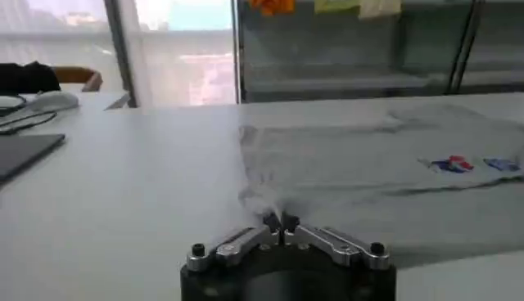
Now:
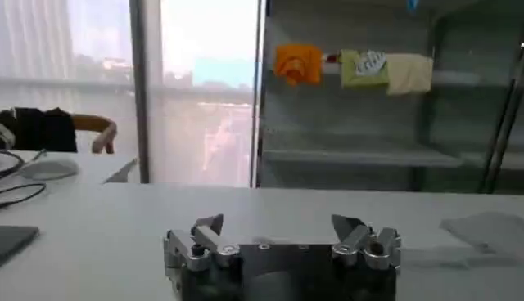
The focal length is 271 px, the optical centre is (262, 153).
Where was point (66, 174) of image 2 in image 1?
[70, 106]
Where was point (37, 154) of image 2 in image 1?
[35, 95]
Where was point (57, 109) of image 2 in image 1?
[35, 62]
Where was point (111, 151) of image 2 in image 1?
hidden
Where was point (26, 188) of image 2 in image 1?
[39, 116]
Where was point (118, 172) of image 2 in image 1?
[115, 103]
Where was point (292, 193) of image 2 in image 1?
[269, 105]
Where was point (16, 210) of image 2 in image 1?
[38, 130]
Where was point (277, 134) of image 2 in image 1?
[259, 70]
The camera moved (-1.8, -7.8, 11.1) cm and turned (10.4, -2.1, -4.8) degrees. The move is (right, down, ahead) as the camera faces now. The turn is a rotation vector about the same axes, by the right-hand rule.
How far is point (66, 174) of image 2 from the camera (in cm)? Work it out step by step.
Same point in image 1: (70, 106)
Lens distortion: small
Corrected for the turn = (70, 106) rotated by (-10.4, 2.1, 4.8) degrees = (90, 141)
Parallax in y = 141 - 174 = -33 px
Pixels from centre = 141 - 153 = -12 px
Depth = (focal length * move down - pixels from centre * move ahead) / parallax = (271 * (-7.8) - (-12) * 11.1) / (-33) = (-2113.8 - (-133.2)) / (-33) = -1980.6 / (-33) = 60.0 cm
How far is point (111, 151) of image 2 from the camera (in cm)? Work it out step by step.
Same point in image 1: hidden, so can't triangulate
Depth: about 136.3 cm
